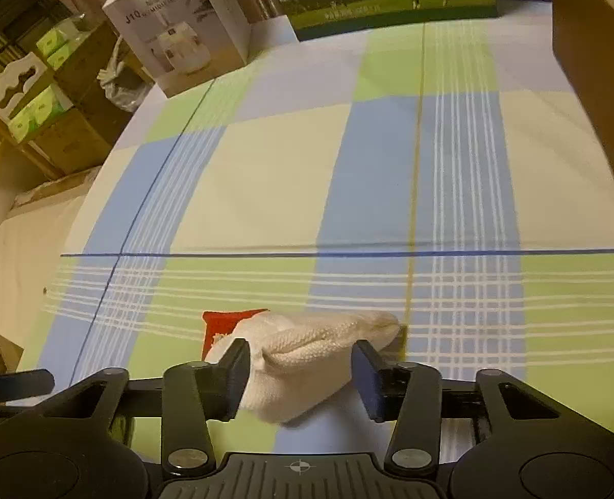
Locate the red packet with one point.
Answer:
[228,324]

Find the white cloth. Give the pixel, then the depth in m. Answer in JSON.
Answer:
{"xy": [311, 353], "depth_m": 0.171}

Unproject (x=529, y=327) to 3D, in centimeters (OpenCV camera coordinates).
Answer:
(13.3, 4.6, 19.8)

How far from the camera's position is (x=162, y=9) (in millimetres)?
395

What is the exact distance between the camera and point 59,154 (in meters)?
1.06

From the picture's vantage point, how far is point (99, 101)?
0.99 meters

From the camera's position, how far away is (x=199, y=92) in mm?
493

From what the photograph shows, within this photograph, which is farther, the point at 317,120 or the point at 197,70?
the point at 197,70

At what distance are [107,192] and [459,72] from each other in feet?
1.43

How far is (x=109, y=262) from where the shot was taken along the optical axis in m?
0.37

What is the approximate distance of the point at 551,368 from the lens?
17.9cm

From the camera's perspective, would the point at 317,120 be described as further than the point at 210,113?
No

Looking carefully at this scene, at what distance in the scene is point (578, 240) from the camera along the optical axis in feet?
0.69

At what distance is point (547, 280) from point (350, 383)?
141 mm

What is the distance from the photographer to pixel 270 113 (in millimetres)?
400

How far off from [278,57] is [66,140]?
0.91m

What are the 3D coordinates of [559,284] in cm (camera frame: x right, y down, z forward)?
(15.9, 2.1, 20.3)

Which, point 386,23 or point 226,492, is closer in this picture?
point 226,492

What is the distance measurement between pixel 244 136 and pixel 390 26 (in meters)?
0.24
